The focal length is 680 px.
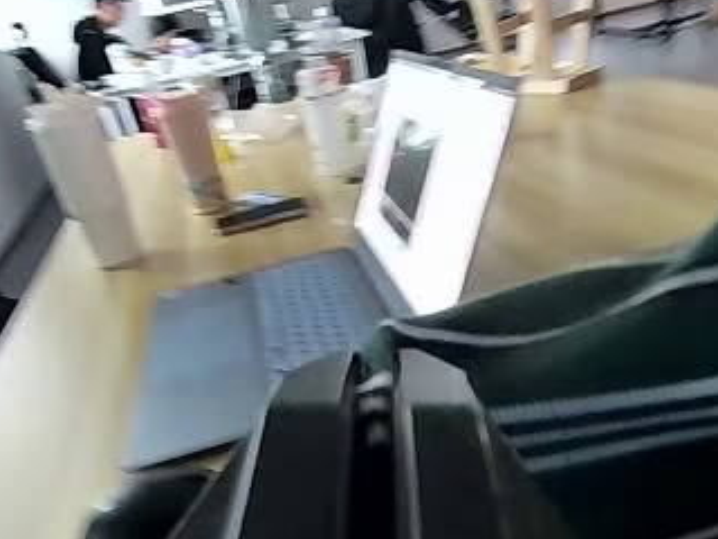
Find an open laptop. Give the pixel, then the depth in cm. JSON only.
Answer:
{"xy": [416, 174], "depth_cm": 58.7}

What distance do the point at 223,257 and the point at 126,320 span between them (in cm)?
14.2

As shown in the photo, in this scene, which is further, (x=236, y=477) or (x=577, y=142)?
(x=577, y=142)

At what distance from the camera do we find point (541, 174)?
80.7cm

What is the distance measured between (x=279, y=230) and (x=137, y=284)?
0.172m

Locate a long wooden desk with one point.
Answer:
(651, 165)

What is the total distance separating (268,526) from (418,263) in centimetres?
49.7

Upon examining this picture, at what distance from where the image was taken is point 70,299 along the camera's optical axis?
743 mm

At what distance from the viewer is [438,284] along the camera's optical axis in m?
0.514

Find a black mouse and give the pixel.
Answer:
[142, 526]

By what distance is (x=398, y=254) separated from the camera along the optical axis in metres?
0.598

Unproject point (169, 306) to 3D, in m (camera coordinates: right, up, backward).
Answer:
(-0.188, -0.037, -0.668)

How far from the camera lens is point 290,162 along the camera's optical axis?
1093 mm

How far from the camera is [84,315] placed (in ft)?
2.280

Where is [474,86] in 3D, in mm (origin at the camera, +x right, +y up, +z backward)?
(89, 140, -529)

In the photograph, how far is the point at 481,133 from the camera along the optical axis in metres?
0.497

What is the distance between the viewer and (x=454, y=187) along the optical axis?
1.713ft
